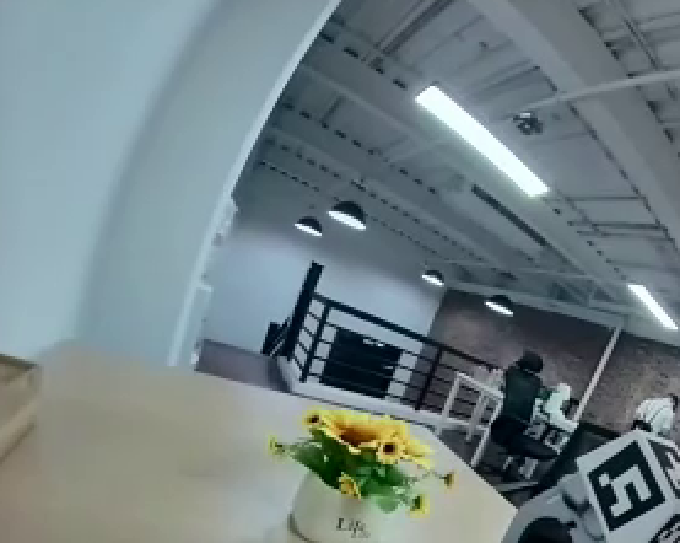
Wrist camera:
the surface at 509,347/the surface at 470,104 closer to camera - The surface at 470,104
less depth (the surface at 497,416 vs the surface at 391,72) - The surface at 497,416
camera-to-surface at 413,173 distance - 4.74 m
